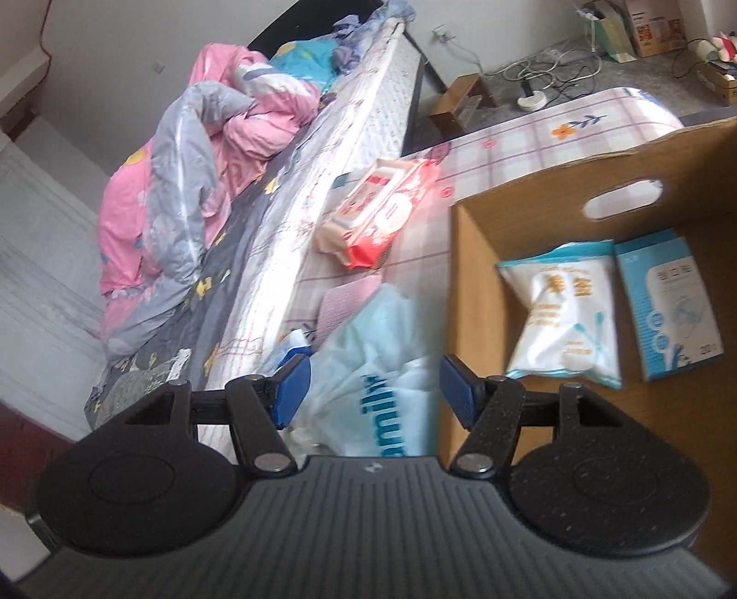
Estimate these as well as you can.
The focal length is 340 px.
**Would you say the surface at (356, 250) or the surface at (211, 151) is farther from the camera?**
surface at (211, 151)

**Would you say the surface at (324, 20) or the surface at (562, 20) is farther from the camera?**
surface at (324, 20)

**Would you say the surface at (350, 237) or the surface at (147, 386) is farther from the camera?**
surface at (147, 386)

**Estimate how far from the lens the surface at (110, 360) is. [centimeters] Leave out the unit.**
99.9

